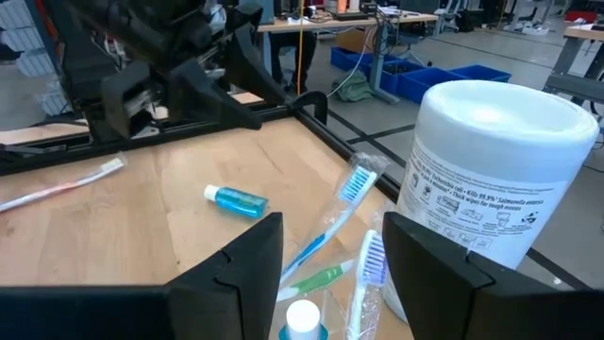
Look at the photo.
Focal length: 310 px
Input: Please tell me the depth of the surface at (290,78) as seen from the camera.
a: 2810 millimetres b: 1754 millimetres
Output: a
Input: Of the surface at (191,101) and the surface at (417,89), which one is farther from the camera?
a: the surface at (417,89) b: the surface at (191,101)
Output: a
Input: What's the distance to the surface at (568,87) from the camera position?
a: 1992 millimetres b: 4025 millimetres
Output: a
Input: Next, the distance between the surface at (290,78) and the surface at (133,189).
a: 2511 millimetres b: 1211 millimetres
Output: a
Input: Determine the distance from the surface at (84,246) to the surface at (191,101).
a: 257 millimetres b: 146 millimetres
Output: a
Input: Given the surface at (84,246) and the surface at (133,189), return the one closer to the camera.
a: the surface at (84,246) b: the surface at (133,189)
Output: a
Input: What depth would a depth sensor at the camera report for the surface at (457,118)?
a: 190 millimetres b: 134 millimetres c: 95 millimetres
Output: a
